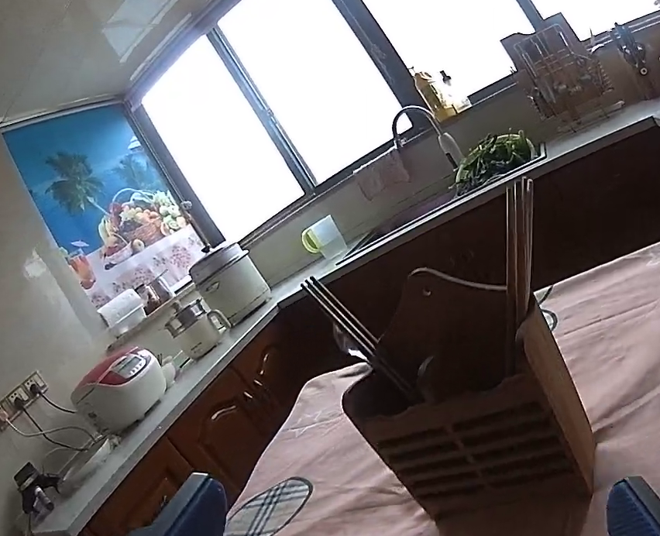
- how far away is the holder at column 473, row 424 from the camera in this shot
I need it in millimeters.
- 283 millimeters.
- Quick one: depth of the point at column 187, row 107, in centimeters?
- 260.7 centimeters.
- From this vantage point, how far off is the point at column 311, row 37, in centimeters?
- 220.7 centimeters.
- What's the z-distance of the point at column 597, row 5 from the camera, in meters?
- 1.582 meters.
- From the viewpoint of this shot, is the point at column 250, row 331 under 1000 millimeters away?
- No.
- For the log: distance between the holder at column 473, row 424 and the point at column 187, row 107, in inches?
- 107.1 inches.
